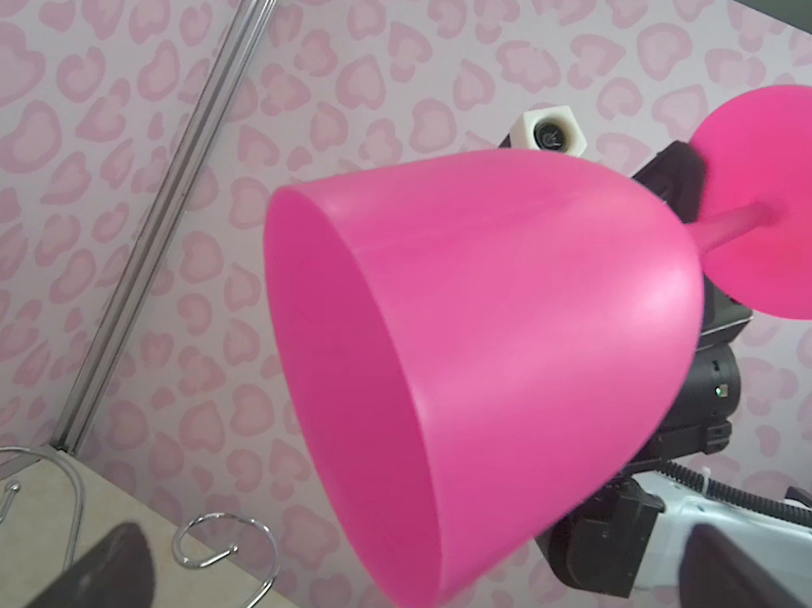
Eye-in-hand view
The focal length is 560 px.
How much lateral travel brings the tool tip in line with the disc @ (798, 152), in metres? right by 0.130
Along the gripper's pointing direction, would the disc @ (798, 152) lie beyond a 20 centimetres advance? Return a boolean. False
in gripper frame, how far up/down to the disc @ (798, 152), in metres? up by 0.030
